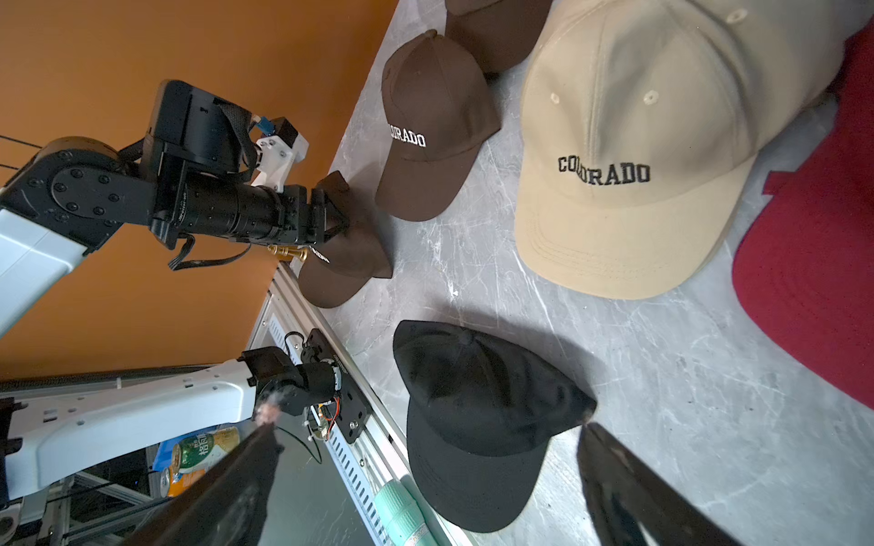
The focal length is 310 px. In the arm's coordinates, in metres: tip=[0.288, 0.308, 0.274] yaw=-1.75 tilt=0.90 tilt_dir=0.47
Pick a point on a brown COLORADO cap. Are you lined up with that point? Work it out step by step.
Brown COLORADO cap: pixel (341, 264)
Going straight down, the gripper lands at: (593, 372)
Error right in the picture: about -0.318 m
Error up in the picture: about 0.129 m
Picture right, in the arm's axes = (cos(yaw), sin(yaw)) = (cos(-1.75), sin(-1.75)) = (-0.178, -0.984)
Picture up, in the arm's axes = (-sin(yaw), cos(yaw)) = (0.984, -0.178)
Move = error right * picture right + error up * picture up = -0.318 * (-0.178, -0.984) + 0.129 * (0.984, -0.178) = (0.184, 0.290) m
Goal = tip + move = (0.288, 0.308) + (0.184, 0.290) = (0.472, 0.598) m
Distance to move = sqrt(0.184^2 + 0.290^2) = 0.343 m
Lined up (within 0.02 m)? 0.343 >= 0.02, so no
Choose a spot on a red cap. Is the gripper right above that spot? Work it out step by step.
Red cap: pixel (790, 311)
Going straight down, the gripper lands at: (593, 372)
Error right in the picture: about 0.127 m
Error up in the picture: about 0.047 m
Picture right, in the arm's axes = (cos(yaw), sin(yaw)) = (cos(-1.75), sin(-1.75)) = (-0.178, -0.984)
Picture up, in the arm's axes = (-sin(yaw), cos(yaw)) = (0.984, -0.178)
Move = error right * picture right + error up * picture up = 0.127 * (-0.178, -0.984) + 0.047 * (0.984, -0.178) = (0.024, -0.133) m
Goal = tip + move = (0.288, 0.308) + (0.024, -0.133) = (0.312, 0.175) m
Distance to move = sqrt(0.024^2 + (-0.133)^2) = 0.135 m
Lined up (within 0.02 m)? 0.135 >= 0.02, so no
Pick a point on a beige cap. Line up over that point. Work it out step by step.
Beige cap: pixel (663, 86)
Going straight down, the gripper lands at: (593, 372)
Error right in the picture: about 0.078 m
Error up in the picture: about 0.187 m
Picture right, in the arm's axes = (cos(yaw), sin(yaw)) = (cos(-1.75), sin(-1.75)) = (-0.178, -0.984)
Picture up, in the arm's axes = (-sin(yaw), cos(yaw)) = (0.984, -0.178)
Move = error right * picture right + error up * picture up = 0.078 * (-0.178, -0.984) + 0.187 * (0.984, -0.178) = (0.170, -0.110) m
Goal = tip + move = (0.288, 0.308) + (0.170, -0.110) = (0.458, 0.198) m
Distance to move = sqrt(0.170^2 + (-0.110)^2) = 0.202 m
Already lined up (within 0.02 m)? 0.202 >= 0.02, so no
